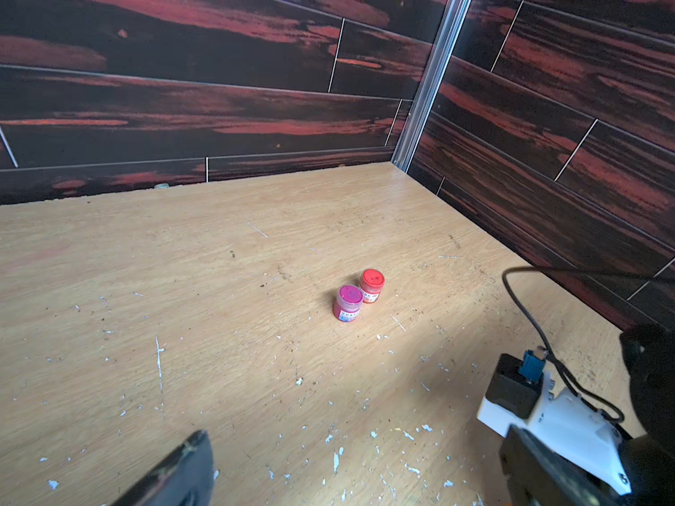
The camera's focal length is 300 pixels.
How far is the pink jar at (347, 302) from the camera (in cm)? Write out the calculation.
Real size ~ 4.5 cm
Endpoints: (341, 321), (353, 285)
Apparent size = sqrt((353 - 341)**2 + (321 - 285)**2) = 38 px
Distance from the camera = focal length * real size / apparent size = 300 * 4.5 / 38 = 35.5 cm
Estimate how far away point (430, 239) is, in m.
0.595
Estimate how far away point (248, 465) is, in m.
0.252
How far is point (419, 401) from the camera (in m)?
0.337
